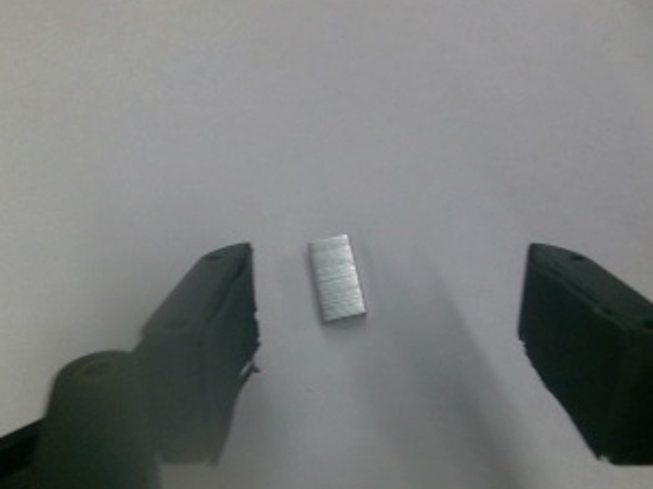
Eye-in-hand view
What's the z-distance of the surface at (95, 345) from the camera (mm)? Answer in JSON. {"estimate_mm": 141}
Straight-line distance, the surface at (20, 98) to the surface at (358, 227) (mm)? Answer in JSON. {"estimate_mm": 129}
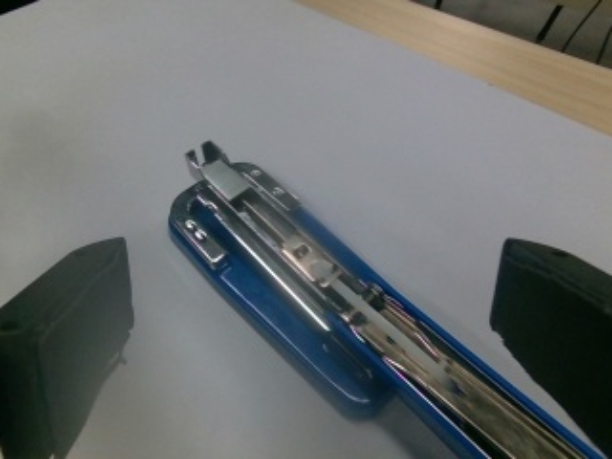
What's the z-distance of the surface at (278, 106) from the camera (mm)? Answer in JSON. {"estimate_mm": 271}
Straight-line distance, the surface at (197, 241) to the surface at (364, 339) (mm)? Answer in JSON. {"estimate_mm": 89}
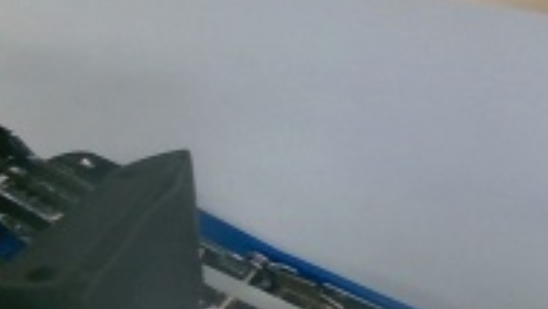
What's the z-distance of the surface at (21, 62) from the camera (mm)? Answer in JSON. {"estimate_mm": 320}
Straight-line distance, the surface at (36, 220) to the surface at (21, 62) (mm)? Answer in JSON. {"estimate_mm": 156}
